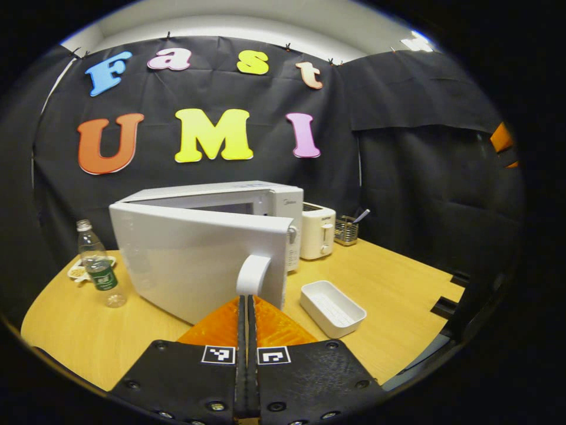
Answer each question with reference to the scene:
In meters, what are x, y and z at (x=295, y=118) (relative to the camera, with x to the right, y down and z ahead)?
(0.080, -0.539, 0.857)

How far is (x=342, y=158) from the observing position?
1032 mm

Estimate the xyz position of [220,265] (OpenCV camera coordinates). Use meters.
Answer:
(-0.060, 0.059, 0.169)

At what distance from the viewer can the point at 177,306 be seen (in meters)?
0.225

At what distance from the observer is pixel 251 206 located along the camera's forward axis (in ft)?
1.287

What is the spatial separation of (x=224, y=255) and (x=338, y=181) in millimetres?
981

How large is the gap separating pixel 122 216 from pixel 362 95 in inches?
53.50

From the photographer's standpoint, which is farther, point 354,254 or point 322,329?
point 354,254

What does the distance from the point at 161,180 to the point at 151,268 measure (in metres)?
0.538

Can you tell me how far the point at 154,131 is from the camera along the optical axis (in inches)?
21.96

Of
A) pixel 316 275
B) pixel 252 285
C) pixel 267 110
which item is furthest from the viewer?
pixel 267 110

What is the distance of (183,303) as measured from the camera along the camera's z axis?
21.5cm

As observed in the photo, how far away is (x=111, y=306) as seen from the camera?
21.7cm

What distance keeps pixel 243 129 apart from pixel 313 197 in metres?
0.517

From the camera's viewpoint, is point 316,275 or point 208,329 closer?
point 208,329

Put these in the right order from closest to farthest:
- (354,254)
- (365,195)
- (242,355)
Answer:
(242,355) < (354,254) < (365,195)

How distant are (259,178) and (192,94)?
1.802ft

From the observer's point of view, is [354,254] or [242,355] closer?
[242,355]

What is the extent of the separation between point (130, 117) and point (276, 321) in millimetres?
882

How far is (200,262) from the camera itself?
0.577 feet

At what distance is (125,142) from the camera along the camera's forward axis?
494 millimetres

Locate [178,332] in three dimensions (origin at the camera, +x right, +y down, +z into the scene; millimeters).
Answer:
(-166, 235, 221)

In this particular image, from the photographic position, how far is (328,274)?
1.520 ft
